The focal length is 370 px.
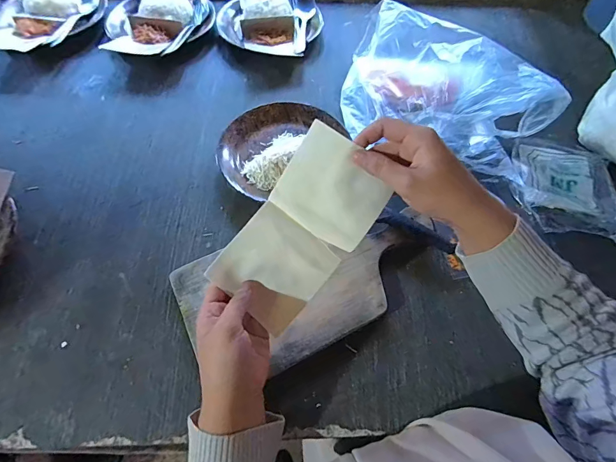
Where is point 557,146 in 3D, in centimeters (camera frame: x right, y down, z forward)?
(37.7, -12.8, 53.7)

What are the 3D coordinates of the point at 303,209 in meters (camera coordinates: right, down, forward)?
(-0.003, -0.021, 0.361)

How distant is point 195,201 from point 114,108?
0.24 metres

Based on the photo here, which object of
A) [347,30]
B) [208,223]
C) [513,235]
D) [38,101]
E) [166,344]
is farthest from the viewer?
[347,30]

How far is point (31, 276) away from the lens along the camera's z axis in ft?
1.49

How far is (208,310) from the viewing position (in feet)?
1.16

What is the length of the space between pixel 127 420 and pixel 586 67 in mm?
840

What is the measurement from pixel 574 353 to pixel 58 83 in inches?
31.59

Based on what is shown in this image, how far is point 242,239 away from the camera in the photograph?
1.198 feet

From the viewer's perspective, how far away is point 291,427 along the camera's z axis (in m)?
0.37

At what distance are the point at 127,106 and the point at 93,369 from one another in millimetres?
405

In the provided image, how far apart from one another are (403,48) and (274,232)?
374 mm

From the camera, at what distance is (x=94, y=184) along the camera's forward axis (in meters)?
0.53

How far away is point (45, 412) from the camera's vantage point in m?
0.39

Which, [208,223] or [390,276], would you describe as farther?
[208,223]

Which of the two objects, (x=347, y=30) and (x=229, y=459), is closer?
(x=229, y=459)

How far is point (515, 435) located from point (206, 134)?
52.5 centimetres

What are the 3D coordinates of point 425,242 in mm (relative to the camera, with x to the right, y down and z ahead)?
(148, 15, 459)

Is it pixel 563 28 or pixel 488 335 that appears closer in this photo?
pixel 488 335

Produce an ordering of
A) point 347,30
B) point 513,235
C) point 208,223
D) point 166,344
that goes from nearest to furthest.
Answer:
point 513,235 < point 166,344 < point 208,223 < point 347,30

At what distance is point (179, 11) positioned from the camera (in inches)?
26.56

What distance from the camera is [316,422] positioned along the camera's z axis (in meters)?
0.38

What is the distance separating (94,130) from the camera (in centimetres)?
58.7
